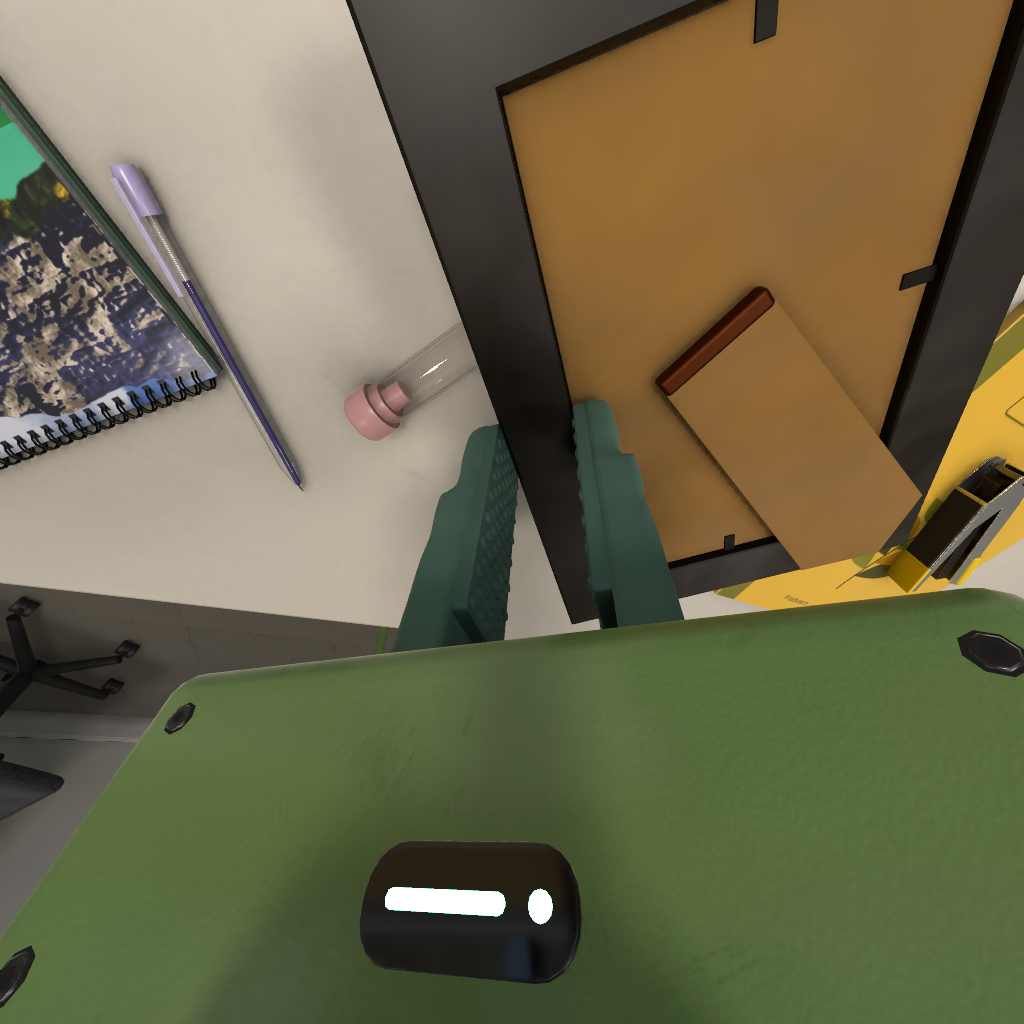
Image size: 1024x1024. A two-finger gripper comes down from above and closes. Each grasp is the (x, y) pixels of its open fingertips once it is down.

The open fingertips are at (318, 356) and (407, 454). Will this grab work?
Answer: Yes

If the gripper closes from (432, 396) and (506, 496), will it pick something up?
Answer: No

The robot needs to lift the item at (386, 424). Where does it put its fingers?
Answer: [[330, 370], [434, 422]]

